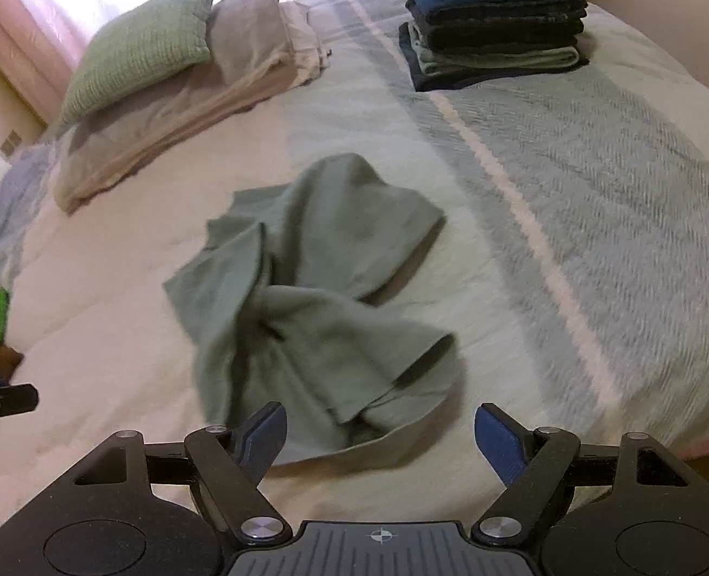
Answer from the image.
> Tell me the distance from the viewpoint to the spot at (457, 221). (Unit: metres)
Roughly 0.490 metres.
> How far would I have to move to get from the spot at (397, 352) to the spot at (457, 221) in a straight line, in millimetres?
Roughly 207 millimetres.
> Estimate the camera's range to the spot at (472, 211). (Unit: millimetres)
Roughly 493 millimetres.
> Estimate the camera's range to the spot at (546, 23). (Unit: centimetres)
Roughly 56.8 centimetres.
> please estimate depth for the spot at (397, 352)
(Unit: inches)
Roughly 14.7 inches.
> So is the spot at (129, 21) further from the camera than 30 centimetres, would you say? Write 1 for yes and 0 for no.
1
